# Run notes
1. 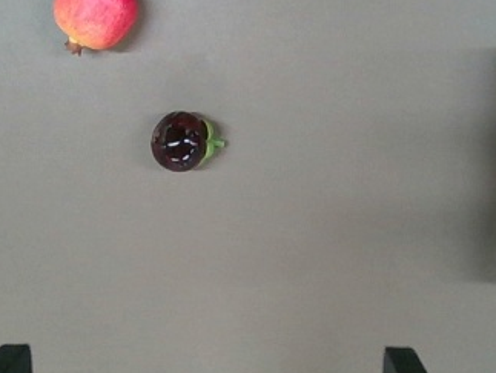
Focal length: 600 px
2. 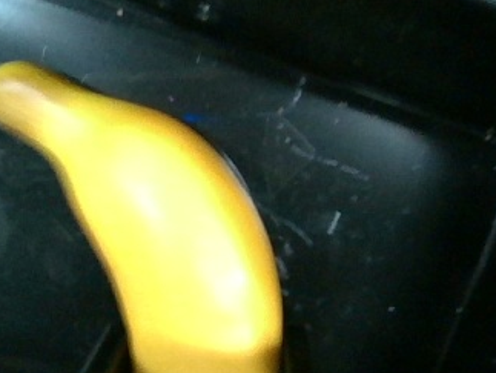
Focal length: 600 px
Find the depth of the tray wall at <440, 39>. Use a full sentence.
From the look of it, the tray wall at <440, 39> is 104 mm from the camera.

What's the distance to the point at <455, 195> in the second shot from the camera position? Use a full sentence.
The scene depth at the point at <455, 195> in the second shot is 170 mm.

